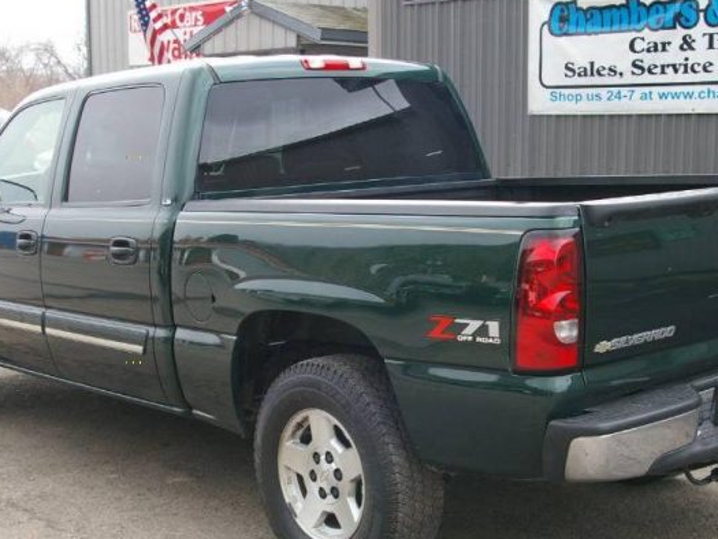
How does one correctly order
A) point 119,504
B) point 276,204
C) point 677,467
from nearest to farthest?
1. point 677,467
2. point 276,204
3. point 119,504

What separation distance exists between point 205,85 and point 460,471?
2.08 m

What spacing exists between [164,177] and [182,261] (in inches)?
16.5

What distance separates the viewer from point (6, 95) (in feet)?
207

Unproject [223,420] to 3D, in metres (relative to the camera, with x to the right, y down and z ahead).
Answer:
(-0.55, 0.61, 4.59)

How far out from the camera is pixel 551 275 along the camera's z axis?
11.1 feet

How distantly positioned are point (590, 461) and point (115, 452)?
3.25 m

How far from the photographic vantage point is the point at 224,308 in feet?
14.5

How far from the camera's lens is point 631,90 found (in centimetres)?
851

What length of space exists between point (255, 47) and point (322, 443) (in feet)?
37.7

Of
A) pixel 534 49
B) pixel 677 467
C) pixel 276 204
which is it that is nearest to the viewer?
pixel 677 467

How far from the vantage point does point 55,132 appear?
5721mm

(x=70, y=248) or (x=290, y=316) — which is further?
(x=70, y=248)

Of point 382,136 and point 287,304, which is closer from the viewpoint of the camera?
point 287,304

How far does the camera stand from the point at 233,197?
4.78m

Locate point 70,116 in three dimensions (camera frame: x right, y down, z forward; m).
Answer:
(-1.39, -0.73, 5.54)

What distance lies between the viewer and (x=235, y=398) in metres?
4.50

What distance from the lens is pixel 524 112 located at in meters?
9.25

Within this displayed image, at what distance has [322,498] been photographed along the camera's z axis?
4175mm

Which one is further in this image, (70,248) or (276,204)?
(70,248)

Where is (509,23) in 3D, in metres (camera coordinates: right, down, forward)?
(1.23, -2.00, 9.26)

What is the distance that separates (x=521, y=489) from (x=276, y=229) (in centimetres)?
187

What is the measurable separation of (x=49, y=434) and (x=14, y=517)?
4.55 feet
